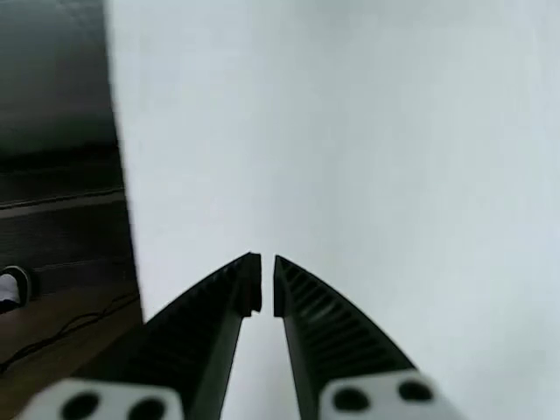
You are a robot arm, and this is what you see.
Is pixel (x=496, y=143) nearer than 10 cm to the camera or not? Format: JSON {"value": false}
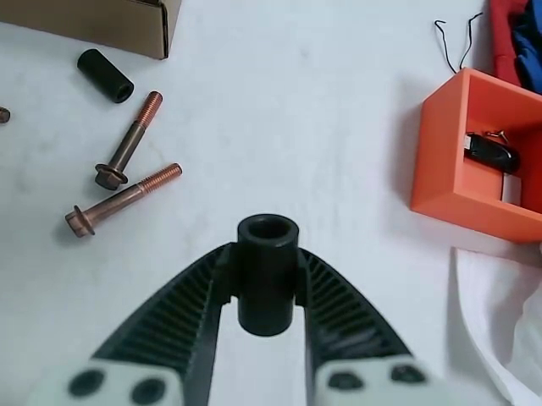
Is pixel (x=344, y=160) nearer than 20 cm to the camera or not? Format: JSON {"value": false}
